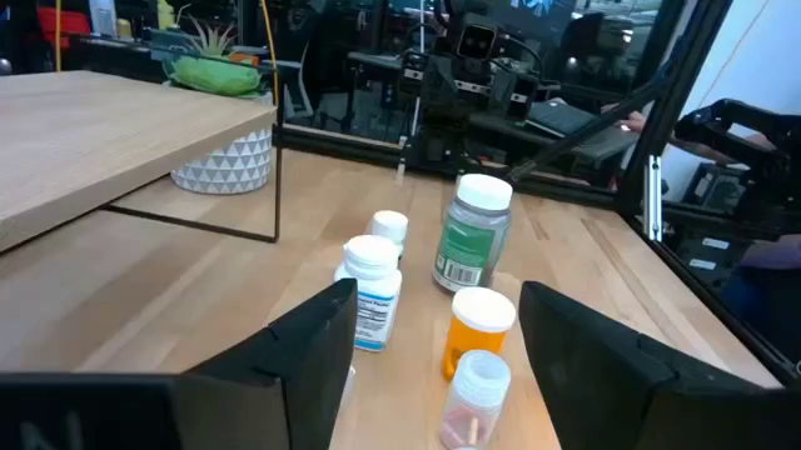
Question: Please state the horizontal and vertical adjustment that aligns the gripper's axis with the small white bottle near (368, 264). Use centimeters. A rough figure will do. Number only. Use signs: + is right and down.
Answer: -4, +7

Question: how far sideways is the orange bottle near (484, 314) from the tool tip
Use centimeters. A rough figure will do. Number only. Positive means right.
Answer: +5

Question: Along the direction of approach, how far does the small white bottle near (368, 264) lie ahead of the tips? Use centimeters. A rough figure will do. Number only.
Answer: 18

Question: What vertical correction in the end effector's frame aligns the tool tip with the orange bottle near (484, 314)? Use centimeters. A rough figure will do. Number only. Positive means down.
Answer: +10

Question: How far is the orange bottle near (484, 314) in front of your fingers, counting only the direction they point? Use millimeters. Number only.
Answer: 155

